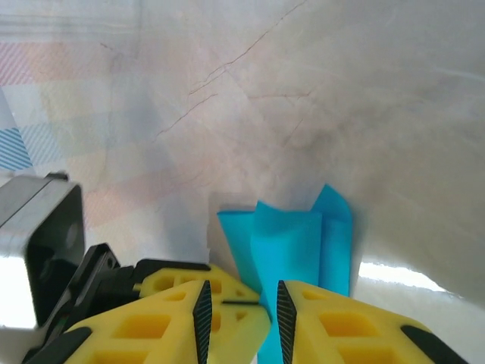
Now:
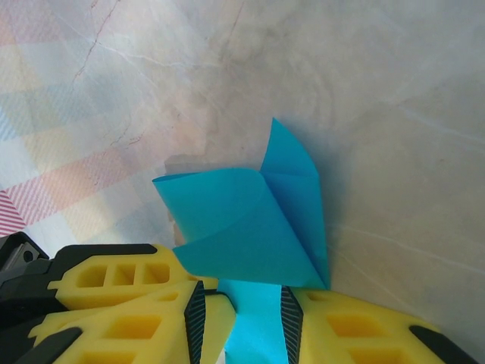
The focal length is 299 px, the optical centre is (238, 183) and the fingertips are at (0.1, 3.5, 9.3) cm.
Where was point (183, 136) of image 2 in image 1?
[247, 186]
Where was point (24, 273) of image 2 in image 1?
[115, 276]
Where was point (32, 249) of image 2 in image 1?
[112, 257]
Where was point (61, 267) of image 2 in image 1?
[141, 274]
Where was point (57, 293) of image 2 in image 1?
[140, 292]
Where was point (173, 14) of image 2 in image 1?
[252, 111]
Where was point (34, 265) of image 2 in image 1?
[121, 271]
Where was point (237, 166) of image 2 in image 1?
[286, 211]
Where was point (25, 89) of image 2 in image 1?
[107, 132]
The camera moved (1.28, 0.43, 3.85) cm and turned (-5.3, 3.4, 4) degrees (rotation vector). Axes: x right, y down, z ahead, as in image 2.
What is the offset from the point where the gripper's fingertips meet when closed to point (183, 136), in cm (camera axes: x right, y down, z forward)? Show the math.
Same point in image 1: (247, 186)
Lens distortion: small
Without the rotation = (247, 186) rotated by (5.3, -3.4, -4) degrees = (228, 158)
Parallax in x = 228 - 183 = 45 px
Pixels from centre = 228 - 238 = -10 px
Depth = (focal length × move right - pixels from centre × move ahead) / parallax = (299 × 1.28 - (-10) × 3.85) / 45 = (382.72 - (-38.5)) / 45 = 421.22 / 45 = 9.4 cm
Right of the camera = (x - centre x) × depth / focal length = (183 - 238) × 9.4 / 299 = -1.7 cm
Down from the camera = (y - centre y) × depth / focal length = (136 - 183) × 9.4 / 299 = -1.5 cm
Offset = (right, down, depth) - fingertips = (-1.7, -1.5, 9.4) - (0.1, 3.5, 9.3) = (-1.8, -5.0, 0.1) cm
Between the fingers? no
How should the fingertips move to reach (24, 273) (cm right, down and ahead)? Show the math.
Same point in image 1: (115, 276)
Lens distortion: small
Without the rotation = (115, 276) rotated by (5.3, -3.4, -4) degrees = (103, 257)
Parallax in x = 103 - 24 = 79 px
Pixels from centre = 103 - 238 = -135 px
Depth = (focal length × move right - pixels from centre × move ahead) / parallax = (299 × 1.28 - (-135) × 3.85) / 79 = (382.72 - (-519.75)) / 79 = 902.47 / 79 = 11.4 cm
Right of the camera ≈ -8.3 cm
Down from the camera ≈ 3.5 cm
Offset = (right, down, depth) - fingertips = (-8.3, 3.5, 11.4) - (0.1, 3.5, 9.3) = (-8.4, 0.0, 2.1) cm
Between the fingers? no
